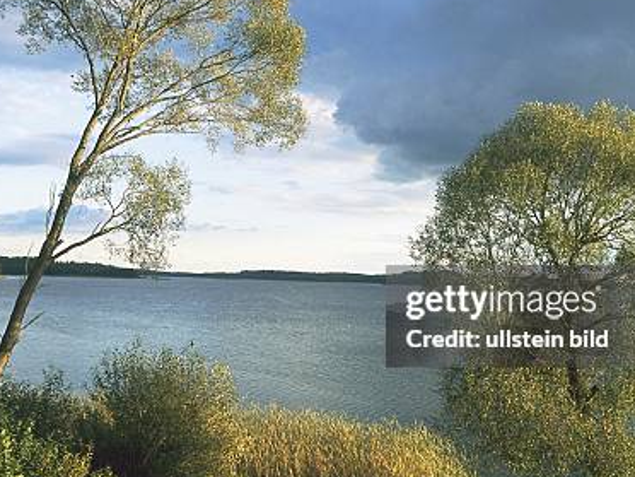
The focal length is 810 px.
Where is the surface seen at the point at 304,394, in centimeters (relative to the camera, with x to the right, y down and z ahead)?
(-83, 981, 5203)

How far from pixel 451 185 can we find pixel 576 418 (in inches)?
262

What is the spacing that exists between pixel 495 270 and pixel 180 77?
9681 millimetres

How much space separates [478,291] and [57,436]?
11085 millimetres

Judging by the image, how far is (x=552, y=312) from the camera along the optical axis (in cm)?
2048

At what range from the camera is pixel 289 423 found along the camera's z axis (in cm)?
2633

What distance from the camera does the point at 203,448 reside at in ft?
66.5

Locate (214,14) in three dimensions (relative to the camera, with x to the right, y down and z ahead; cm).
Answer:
(-277, -599, 2151)

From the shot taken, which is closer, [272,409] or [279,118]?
[279,118]

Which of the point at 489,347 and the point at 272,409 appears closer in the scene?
the point at 489,347

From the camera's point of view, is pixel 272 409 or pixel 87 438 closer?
pixel 87 438

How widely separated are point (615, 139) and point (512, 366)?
252 inches

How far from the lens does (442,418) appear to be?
22585mm

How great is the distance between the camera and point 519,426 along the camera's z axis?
2010 cm

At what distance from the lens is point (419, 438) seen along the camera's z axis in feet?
85.9

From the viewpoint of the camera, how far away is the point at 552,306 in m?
20.6

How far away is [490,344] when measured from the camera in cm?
2077

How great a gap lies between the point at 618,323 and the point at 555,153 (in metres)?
4.58

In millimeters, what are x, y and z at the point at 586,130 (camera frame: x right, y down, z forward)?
(6945, -2788, 21192)

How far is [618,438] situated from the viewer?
66.2 feet

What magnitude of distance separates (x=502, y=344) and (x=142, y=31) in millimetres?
12214
